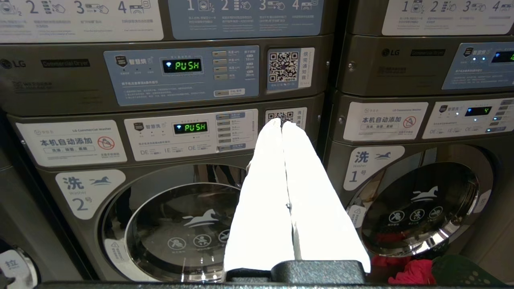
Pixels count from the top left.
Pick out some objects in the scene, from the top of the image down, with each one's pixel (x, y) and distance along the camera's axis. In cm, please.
1. gray washing machine: [413, 176], 77.0 cm
2. gray washing machine: [146, 195], 65.8 cm
3. gray washing machine: [34, 250], 70.4 cm
4. red cloth: [376, 260], 97.0 cm
5. green plastic basket: [450, 270], 102.1 cm
6. red cloth: [416, 271], 93.5 cm

